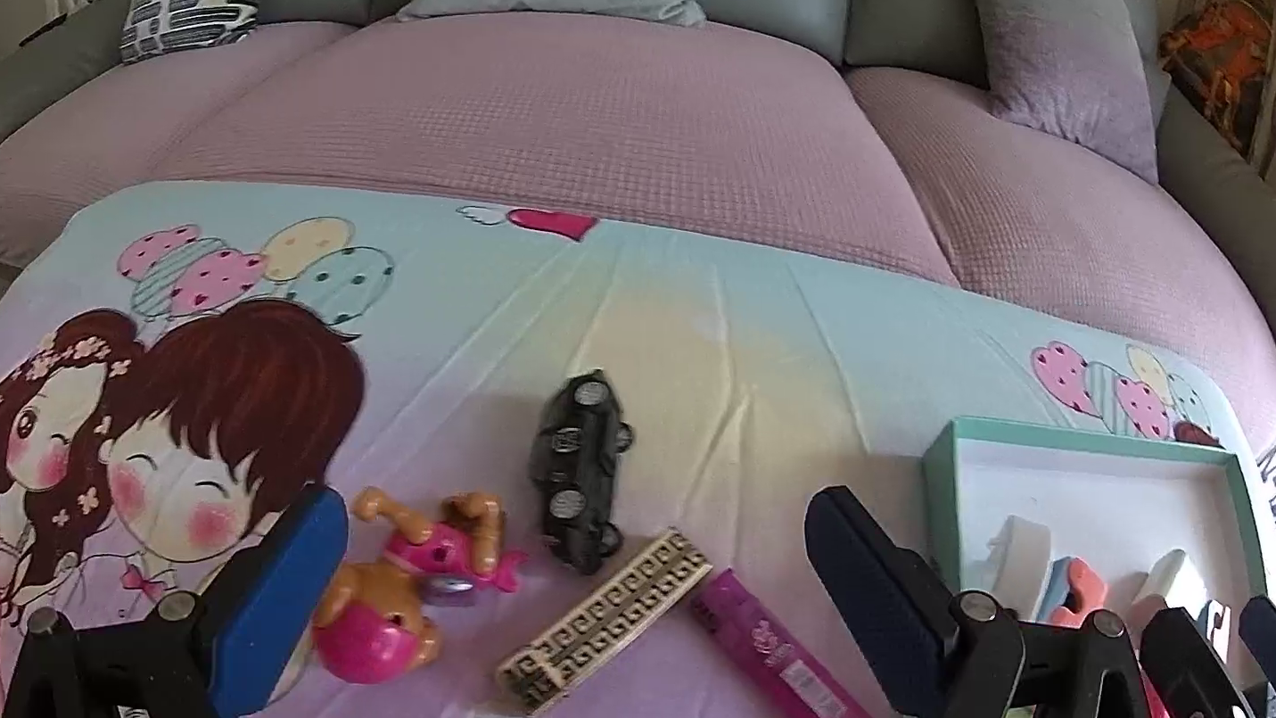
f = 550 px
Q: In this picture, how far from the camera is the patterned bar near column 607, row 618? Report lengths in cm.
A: 16.0 centimetres
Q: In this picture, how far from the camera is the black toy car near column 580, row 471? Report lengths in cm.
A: 17.9 centimetres
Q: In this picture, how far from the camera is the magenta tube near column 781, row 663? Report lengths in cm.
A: 14.8 centimetres
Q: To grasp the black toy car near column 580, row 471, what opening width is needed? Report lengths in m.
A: 0.032 metres
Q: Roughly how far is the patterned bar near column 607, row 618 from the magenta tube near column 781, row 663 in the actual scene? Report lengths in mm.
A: 61 millimetres
